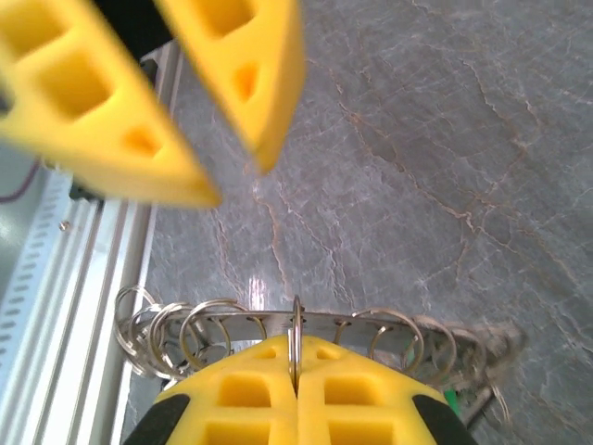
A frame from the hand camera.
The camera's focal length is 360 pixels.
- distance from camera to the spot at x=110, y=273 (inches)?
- 11.9 inches.
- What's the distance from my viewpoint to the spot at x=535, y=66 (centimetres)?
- Depth: 27.2 centimetres.
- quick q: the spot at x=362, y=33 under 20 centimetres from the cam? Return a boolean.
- false
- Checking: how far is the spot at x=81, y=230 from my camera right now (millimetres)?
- It's roughly 340 millimetres from the lens.
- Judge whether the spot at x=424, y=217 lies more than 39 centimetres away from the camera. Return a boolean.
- false
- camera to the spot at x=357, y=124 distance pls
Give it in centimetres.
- 29.8 centimetres or so.
